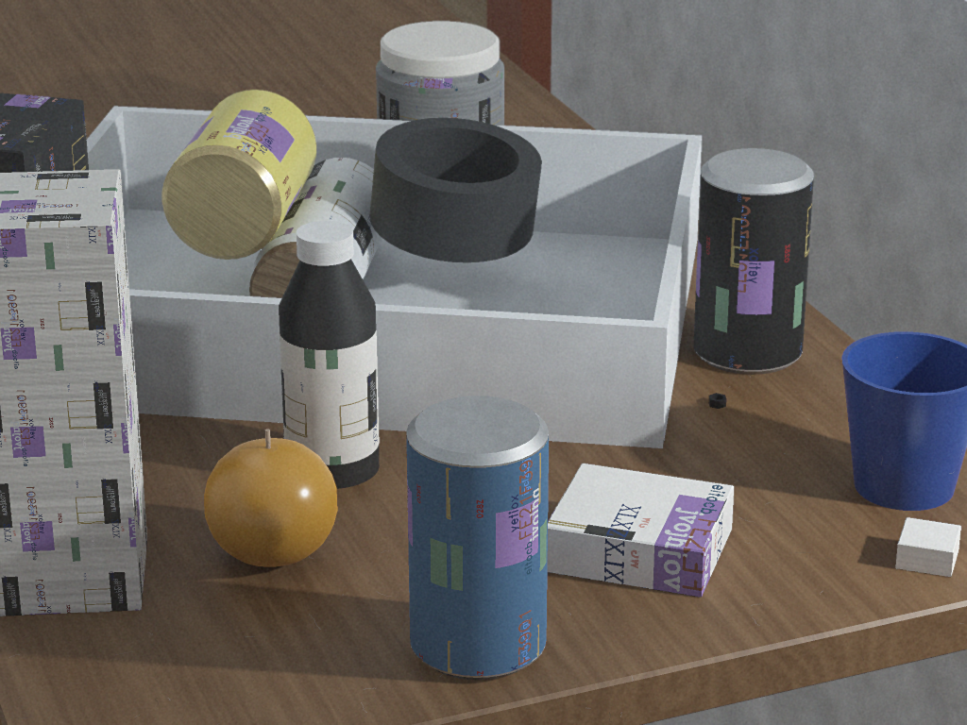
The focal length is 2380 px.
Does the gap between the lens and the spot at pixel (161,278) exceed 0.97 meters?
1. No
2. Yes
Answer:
2
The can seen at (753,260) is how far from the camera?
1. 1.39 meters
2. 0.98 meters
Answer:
1
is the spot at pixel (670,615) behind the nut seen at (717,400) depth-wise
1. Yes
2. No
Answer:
2
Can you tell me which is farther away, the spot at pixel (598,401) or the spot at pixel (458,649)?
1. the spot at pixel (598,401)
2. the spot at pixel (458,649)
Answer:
1
